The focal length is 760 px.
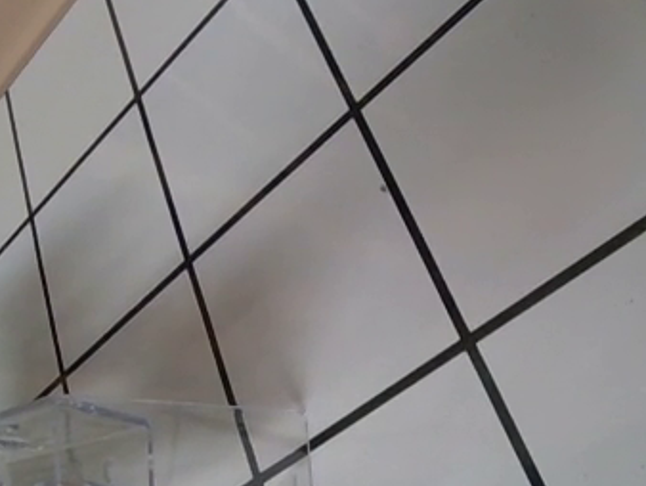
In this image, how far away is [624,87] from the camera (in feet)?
0.71

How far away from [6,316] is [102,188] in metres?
0.10

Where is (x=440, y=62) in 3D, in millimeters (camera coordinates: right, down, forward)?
(41, -62, 262)

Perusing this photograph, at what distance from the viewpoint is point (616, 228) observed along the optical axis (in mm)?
209

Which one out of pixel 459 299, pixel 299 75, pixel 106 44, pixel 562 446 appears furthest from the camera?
pixel 106 44

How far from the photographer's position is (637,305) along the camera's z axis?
20.0 centimetres

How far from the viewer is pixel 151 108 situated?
36.7 cm

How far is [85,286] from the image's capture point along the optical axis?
1.222ft

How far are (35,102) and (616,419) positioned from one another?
0.37m

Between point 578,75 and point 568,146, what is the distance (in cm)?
2.2

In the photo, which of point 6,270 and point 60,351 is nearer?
point 60,351

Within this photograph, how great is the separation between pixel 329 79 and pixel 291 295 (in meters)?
0.08

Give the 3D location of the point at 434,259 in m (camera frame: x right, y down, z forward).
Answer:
(0.037, 0.005, 0.245)

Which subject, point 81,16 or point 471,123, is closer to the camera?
point 471,123

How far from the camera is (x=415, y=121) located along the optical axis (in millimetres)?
263

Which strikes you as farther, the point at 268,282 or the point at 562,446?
the point at 268,282

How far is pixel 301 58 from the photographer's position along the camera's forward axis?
0.31m

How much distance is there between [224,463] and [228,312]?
0.193 feet

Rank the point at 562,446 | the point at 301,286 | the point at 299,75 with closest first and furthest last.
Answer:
the point at 562,446 → the point at 301,286 → the point at 299,75

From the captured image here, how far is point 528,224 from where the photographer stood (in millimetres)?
227

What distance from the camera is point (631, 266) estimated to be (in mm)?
204

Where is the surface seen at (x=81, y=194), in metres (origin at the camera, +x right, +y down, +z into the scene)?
(-0.123, -0.024, 0.392)

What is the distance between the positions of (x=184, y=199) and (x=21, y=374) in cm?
14.1
